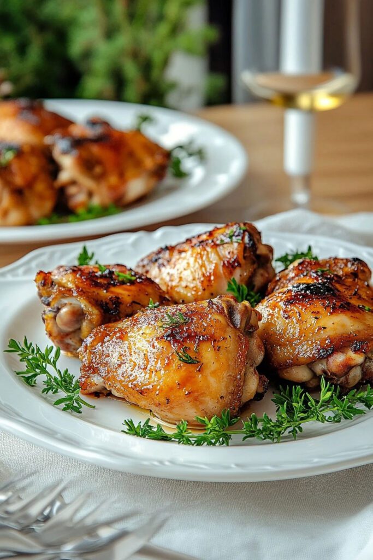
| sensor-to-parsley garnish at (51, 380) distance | 575 mm |
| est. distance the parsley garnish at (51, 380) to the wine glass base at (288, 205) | 441 mm |
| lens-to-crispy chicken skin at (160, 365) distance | 534 mm |
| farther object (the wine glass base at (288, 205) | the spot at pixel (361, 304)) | the wine glass base at (288, 205) |
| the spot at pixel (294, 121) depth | 948 mm |
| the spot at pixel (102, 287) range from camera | 601 mm |
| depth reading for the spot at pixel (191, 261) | 641 mm |
